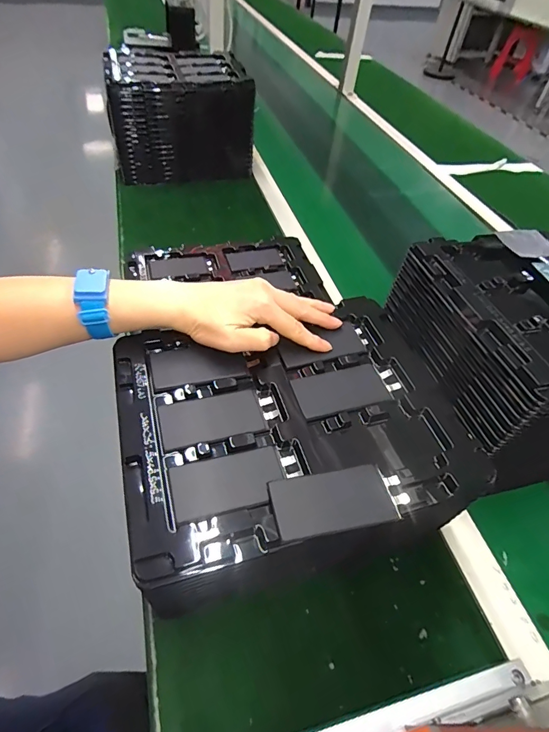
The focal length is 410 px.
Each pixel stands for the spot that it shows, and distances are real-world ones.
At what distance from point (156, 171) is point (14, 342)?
2.093ft

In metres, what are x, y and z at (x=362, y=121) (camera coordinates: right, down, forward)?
(0.273, -0.768, 1.273)

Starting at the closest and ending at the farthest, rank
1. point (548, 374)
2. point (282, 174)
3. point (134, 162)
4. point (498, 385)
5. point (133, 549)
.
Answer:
point (133, 549) < point (548, 374) < point (498, 385) < point (134, 162) < point (282, 174)

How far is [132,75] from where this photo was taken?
78.3 cm

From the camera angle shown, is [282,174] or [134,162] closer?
[134,162]

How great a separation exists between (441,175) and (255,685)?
3.503ft

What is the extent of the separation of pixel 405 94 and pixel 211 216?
98.9 cm

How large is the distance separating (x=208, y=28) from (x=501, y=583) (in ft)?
4.59

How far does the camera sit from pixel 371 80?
135.5 cm

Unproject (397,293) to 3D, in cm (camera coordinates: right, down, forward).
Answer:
(14.4, -8.6, 48.2)

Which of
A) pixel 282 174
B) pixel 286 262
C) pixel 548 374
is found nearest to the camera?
pixel 548 374

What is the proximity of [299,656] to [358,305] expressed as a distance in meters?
0.33

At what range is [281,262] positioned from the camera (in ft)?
2.10

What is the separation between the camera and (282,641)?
1.186 feet

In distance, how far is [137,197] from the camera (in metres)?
0.81

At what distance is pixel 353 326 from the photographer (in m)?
0.42

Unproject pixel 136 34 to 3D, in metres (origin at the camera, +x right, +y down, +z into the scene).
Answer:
(-0.390, -0.934, 1.114)

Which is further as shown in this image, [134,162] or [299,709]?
[134,162]

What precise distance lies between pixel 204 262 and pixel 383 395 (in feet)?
1.25

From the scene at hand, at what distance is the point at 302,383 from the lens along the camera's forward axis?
369 mm

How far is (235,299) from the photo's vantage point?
36.4 centimetres

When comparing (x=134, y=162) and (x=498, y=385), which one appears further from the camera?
(x=134, y=162)

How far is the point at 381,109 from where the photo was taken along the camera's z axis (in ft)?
4.57
